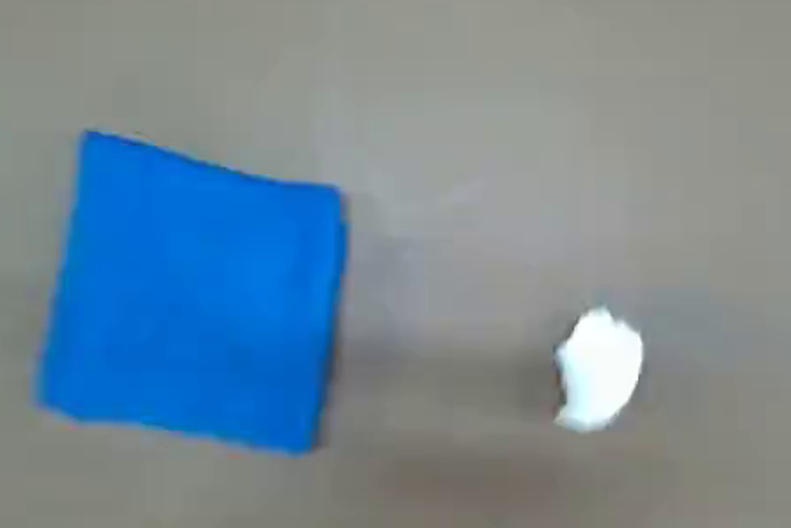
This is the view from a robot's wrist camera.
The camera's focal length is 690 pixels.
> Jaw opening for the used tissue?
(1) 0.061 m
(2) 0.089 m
1
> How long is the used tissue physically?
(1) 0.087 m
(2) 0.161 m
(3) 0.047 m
1
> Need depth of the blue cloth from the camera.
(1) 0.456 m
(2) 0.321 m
1
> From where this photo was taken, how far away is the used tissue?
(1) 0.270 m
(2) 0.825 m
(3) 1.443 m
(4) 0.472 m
4
